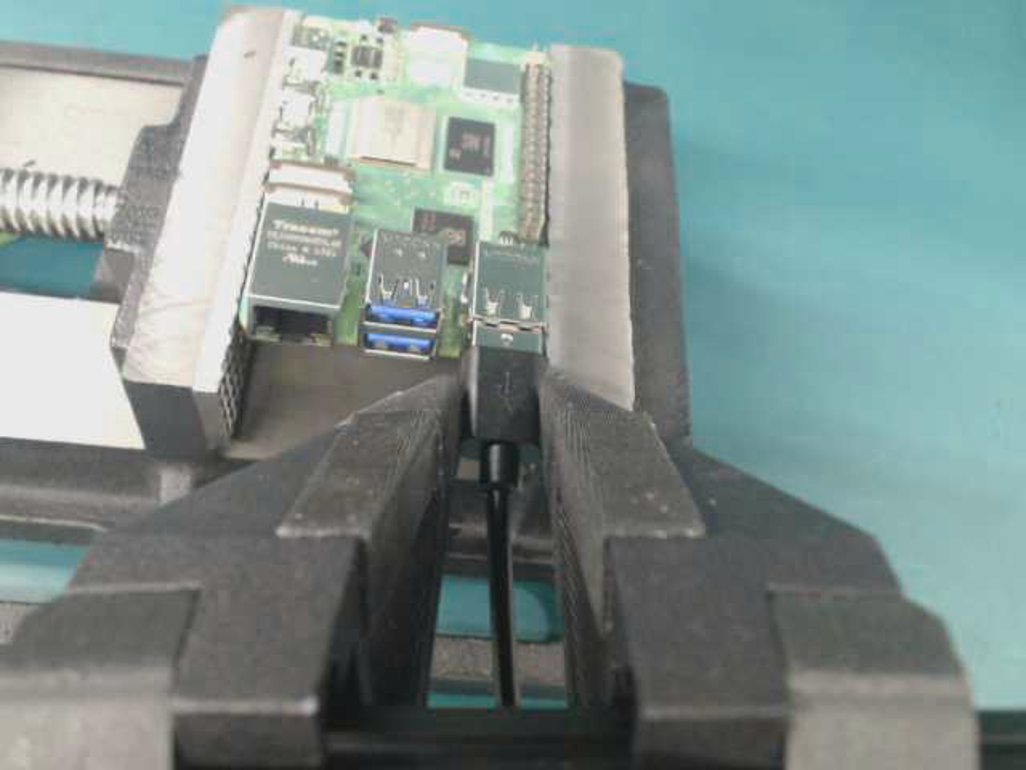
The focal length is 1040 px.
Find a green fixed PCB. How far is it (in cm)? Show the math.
Position in the image: (411, 132)
Endpoints: (270, 172), (544, 209)
Span in pixels = sqrt((544 - 270)**2 + (209 - 172)**2) = 276 px
Physical span ~ 5.5 cm
Distance from the camera = focal length * physical span / span in pixels = 1040 * 5.5 / 276 = 20.7 cm
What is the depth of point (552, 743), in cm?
7.6
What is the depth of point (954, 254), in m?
0.307
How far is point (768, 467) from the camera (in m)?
0.258
